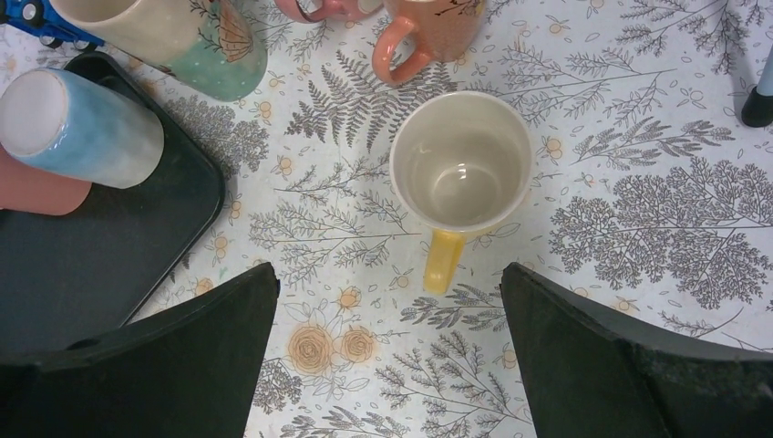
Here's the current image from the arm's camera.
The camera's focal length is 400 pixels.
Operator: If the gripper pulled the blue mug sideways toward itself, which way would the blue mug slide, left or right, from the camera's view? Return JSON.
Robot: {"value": "right"}
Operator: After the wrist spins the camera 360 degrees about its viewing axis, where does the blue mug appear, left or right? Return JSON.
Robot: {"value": "left"}
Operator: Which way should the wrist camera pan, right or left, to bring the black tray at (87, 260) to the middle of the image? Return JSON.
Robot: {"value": "left"}
